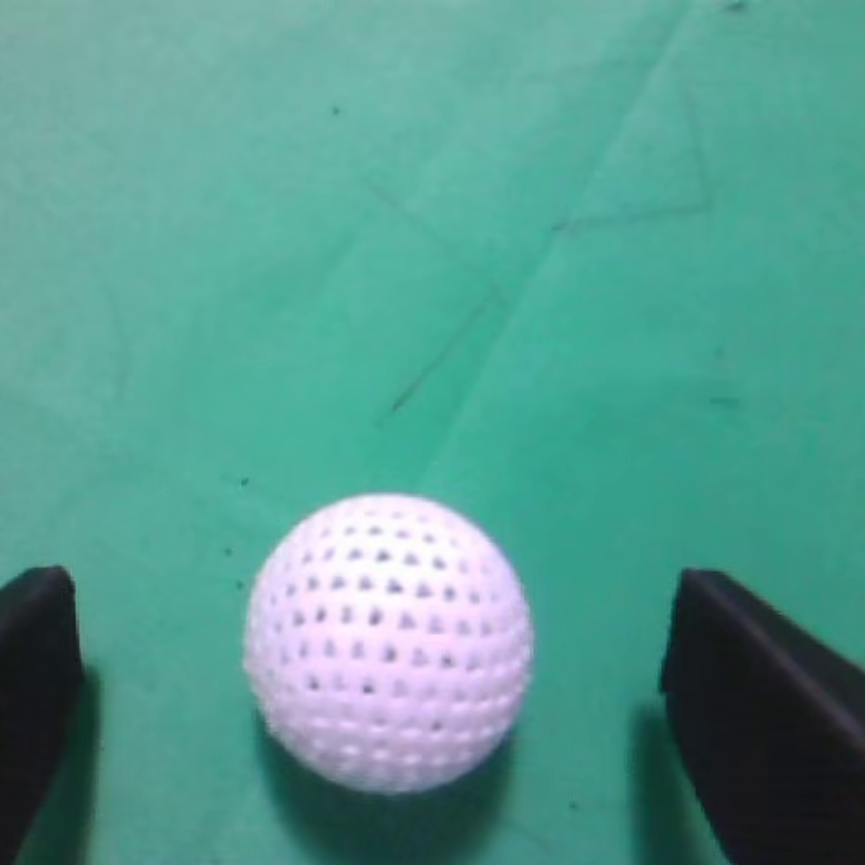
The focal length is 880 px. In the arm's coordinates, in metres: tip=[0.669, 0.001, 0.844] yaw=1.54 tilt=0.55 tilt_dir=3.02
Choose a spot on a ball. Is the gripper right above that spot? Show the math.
Ball: at (390, 622)
Going straight down, the gripper lands at: (380, 636)
Gap right in the picture ~ 0.001 m
Gap up in the picture ~ 0.003 m
Picture right, in the arm's axes = (cos(yaw), sin(yaw)) = (cos(1.54), sin(1.54)) = (0.031, 1.000)
Picture up, in the arm's axes = (-sin(yaw), cos(yaw)) = (-1.000, 0.031)
Move = gap right * picture right + gap up * picture up = 0.001 * (0.031, 1.000) + 0.003 * (-1.000, 0.031) = (-0.003, 0.001) m
Goal = tip + move = (0.669, 0.001) + (-0.003, 0.001) = (0.666, 0.002) m
Length of the move = sqrt((-0.003)**2 + 0.001**2) = 0.003 m
Lined up (within 0.02 m)? 0.003 < 0.02, so yes
